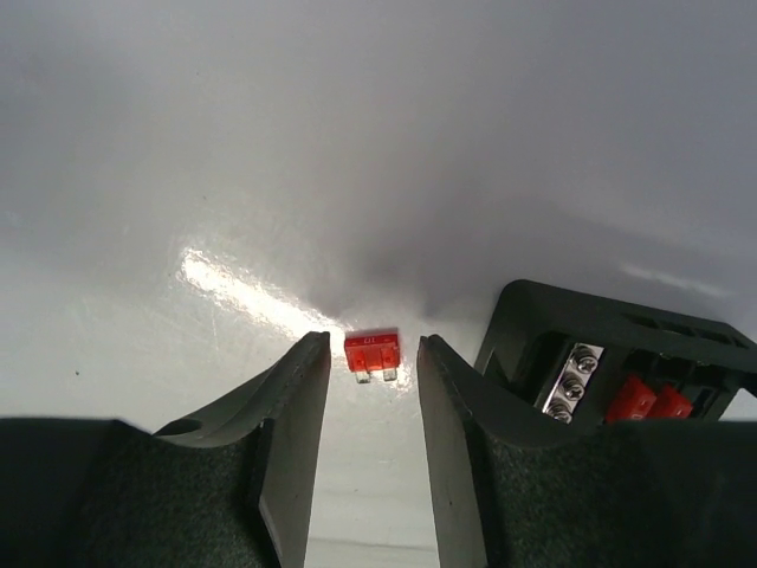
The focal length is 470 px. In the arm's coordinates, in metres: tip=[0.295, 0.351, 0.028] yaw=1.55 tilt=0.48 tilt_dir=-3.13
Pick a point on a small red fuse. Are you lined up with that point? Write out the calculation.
Small red fuse: pixel (371, 354)
Going straight down, the gripper lands at: (366, 322)
Offset right in the picture ≈ 0.002 m
Offset up in the picture ≈ -0.012 m
Picture right, in the arm's axes = (cos(yaw), sin(yaw)) = (cos(1.55), sin(1.55)) = (0.021, 1.000)
Picture up, in the arm's axes = (-sin(yaw), cos(yaw)) = (-1.000, 0.021)
Move = offset right × picture right + offset up × picture up = 0.002 × (0.021, 1.000) + (-0.012) × (-1.000, 0.021) = (0.012, 0.002) m
Goal = tip + move = (0.295, 0.351) + (0.012, 0.002) = (0.307, 0.353) m
Length of the move = √(0.012² + 0.002²) = 0.012 m
Lined up (within 0.02 m)? 0.012 < 0.02, so yes
